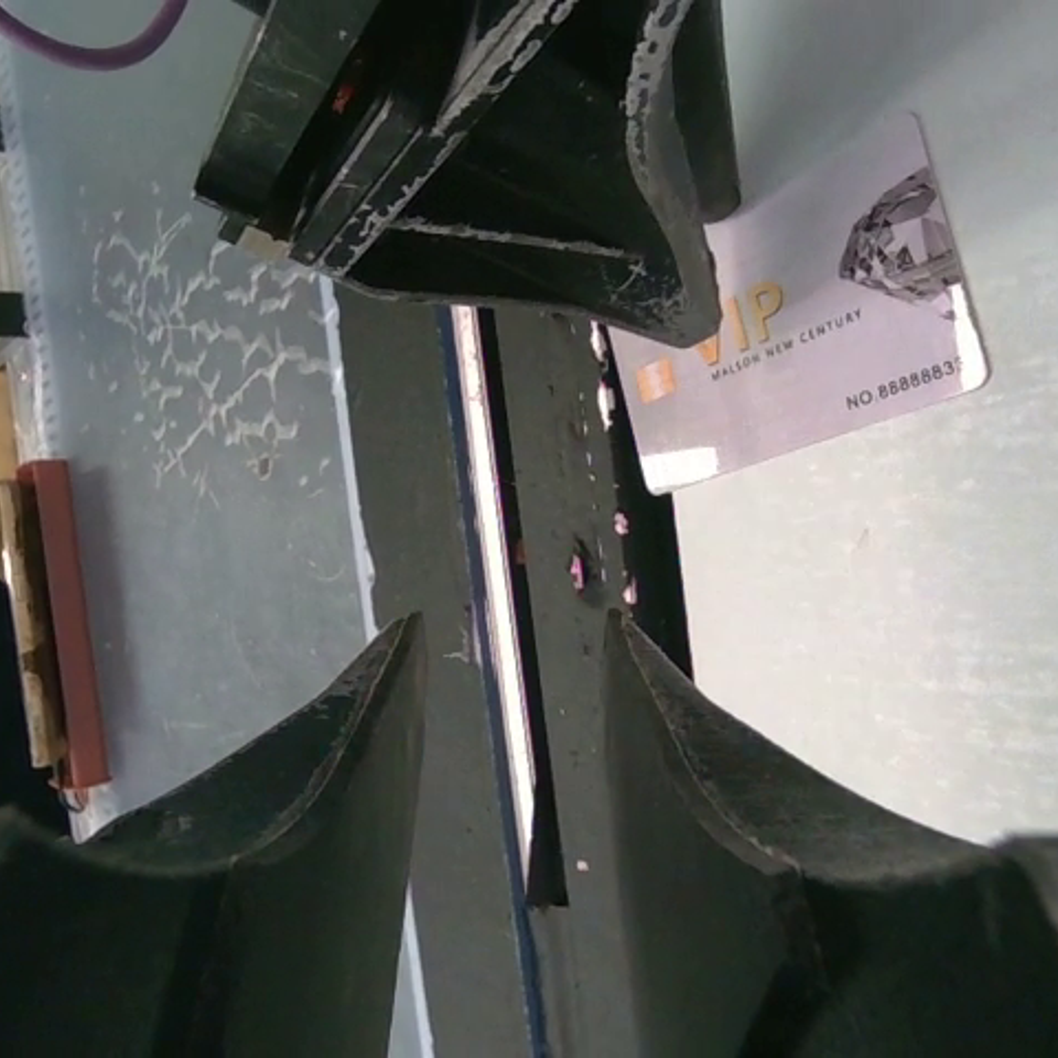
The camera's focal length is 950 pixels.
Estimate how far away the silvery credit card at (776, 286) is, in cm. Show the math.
True span ≈ 5.3 cm
Edges: (749, 203), (827, 437)
Span in the image = √((827 - 749)² + (437 - 203)²) = 247 px
Depth = focal length × true span / span in the image = 950 × 5.3 / 247 = 20.4 cm
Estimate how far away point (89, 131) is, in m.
0.492
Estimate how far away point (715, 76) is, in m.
0.172
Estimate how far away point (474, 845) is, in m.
0.299
